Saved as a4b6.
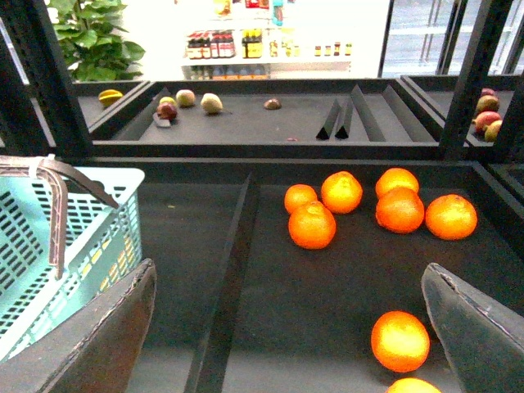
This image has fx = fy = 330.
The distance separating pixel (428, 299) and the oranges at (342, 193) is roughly 65 centimeters.
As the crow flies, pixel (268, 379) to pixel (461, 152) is 72 centimeters.
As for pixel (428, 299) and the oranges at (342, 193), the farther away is the oranges at (342, 193).
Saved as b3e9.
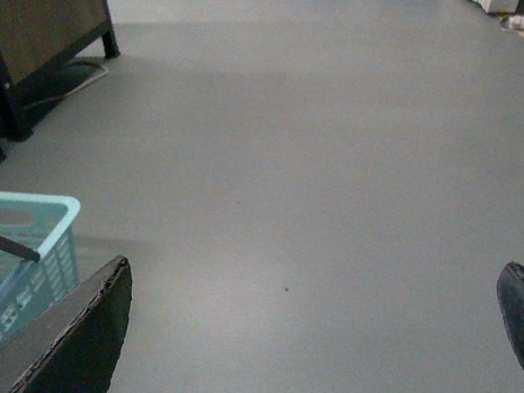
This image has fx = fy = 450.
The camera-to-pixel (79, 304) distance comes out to 8 centimeters.
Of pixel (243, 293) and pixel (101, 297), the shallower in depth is pixel (101, 297).
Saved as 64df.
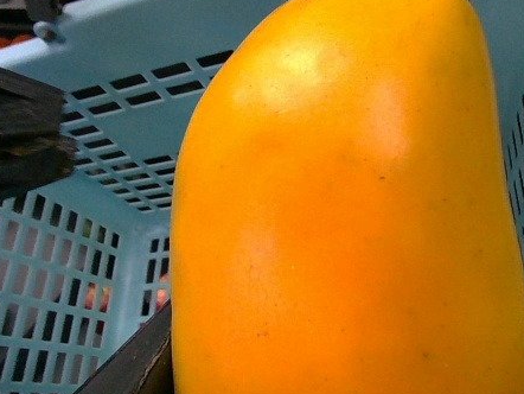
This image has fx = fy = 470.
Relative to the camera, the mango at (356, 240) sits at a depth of 6 centimeters.
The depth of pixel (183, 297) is 7 centimeters.
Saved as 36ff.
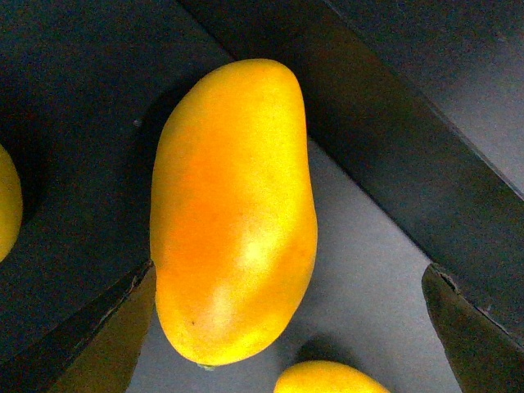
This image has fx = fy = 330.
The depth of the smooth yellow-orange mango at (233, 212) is 10 centimeters.
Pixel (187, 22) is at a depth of 17 centimeters.
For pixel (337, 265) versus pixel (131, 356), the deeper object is pixel (337, 265).
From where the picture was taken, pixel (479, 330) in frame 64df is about 6 centimeters away.
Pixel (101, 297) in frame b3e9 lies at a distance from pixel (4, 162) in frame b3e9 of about 127 centimeters.
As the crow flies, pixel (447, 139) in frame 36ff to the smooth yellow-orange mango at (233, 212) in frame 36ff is 7 centimeters.
